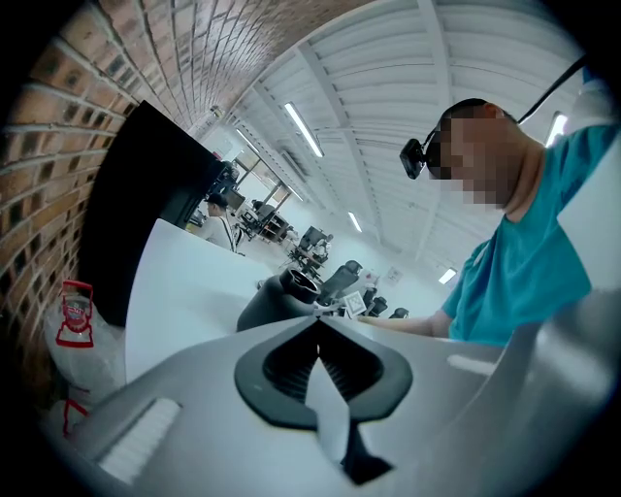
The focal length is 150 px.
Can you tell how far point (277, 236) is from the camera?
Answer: 432.8 cm
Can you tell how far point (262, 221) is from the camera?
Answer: 375.0 cm
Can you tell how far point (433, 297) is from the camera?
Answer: 332.7 cm
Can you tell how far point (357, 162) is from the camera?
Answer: 250.4 cm
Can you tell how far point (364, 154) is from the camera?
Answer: 239.7 cm
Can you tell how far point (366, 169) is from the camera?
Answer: 271.1 cm
